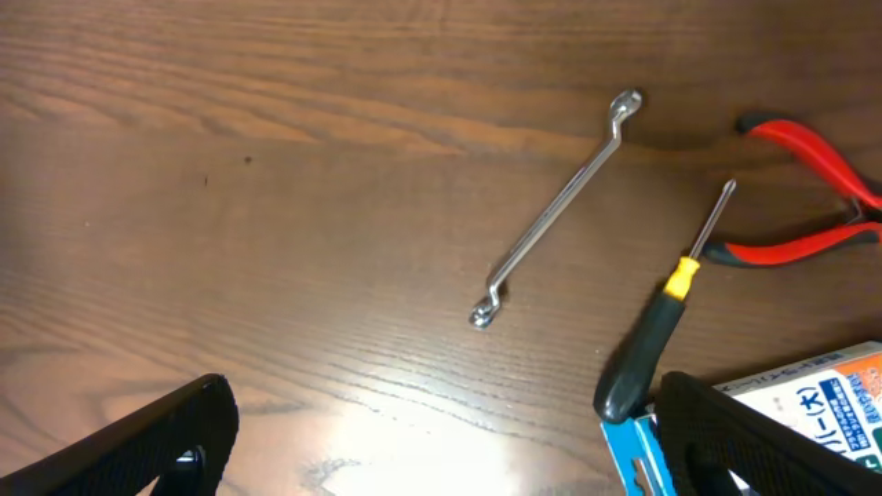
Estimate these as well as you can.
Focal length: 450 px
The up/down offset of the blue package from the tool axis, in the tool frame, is 8.8 centimeters down.
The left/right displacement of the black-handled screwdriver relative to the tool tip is 12.0 centimeters to the right.
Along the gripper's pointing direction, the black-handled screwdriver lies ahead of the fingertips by 12.7 centimeters.
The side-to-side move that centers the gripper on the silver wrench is 7.2 centimeters to the right.
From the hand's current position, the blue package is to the right.
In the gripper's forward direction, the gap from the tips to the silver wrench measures 18.3 centimeters.
